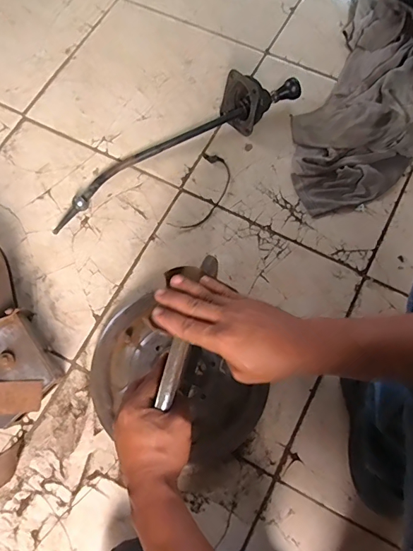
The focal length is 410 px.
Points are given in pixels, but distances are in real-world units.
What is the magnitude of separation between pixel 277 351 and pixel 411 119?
2.289 feet

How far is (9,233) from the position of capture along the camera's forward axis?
2.732ft

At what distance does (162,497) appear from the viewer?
0.359 meters

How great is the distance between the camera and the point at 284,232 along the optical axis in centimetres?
81.4

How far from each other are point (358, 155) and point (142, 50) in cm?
54.6

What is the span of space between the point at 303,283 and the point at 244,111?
1.271 feet

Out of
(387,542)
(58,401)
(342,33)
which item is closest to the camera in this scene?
(387,542)

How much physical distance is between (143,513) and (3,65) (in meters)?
0.981

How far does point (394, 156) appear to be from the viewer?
82.8 cm

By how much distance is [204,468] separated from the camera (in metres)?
0.673

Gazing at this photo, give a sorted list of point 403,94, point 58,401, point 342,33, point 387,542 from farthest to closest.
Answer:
1. point 342,33
2. point 403,94
3. point 58,401
4. point 387,542

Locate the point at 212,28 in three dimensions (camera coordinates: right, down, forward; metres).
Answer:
(0.013, -0.576, 0.981)

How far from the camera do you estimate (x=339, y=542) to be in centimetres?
62.2

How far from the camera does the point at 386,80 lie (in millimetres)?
860

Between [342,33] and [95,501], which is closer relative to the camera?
[95,501]

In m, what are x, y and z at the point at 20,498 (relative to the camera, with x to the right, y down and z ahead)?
(-0.308, 0.371, 0.676)

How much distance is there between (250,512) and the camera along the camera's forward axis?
64.5 cm

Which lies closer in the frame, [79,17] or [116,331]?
[116,331]

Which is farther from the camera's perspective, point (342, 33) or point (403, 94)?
point (342, 33)

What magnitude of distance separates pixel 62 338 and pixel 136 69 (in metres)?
0.622

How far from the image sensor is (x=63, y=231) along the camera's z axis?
83.2 centimetres

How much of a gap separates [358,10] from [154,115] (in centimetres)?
51.7

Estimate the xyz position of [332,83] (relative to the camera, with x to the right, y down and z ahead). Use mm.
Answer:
(274, -418, 908)
